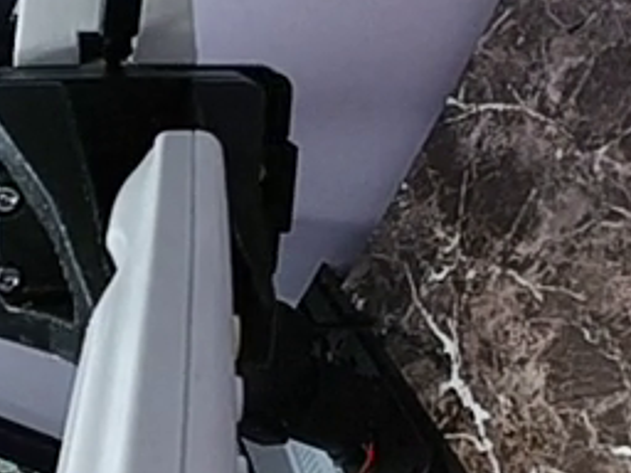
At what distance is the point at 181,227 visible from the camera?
0.14 m

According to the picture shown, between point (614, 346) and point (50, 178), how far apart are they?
0.36 m

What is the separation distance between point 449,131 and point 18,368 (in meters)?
0.45

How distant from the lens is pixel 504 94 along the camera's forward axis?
65.1 cm

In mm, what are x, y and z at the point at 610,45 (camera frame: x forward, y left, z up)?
(552, -206, 127)

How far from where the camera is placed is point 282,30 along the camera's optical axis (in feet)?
2.33

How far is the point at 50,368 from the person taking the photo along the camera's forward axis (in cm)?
76.5

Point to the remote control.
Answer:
[139, 459]

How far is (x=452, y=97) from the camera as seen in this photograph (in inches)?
28.61

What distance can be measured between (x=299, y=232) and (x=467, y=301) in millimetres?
240

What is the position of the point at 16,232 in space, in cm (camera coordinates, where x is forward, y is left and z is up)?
(18.5, 6.8, 0.1)

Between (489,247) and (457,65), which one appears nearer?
(489,247)

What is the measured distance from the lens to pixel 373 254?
2.401 feet

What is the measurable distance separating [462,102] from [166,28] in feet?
1.70

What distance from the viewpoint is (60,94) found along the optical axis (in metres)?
0.19

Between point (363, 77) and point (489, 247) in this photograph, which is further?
point (363, 77)

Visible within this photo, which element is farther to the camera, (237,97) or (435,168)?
(435,168)

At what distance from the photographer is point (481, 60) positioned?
0.70m
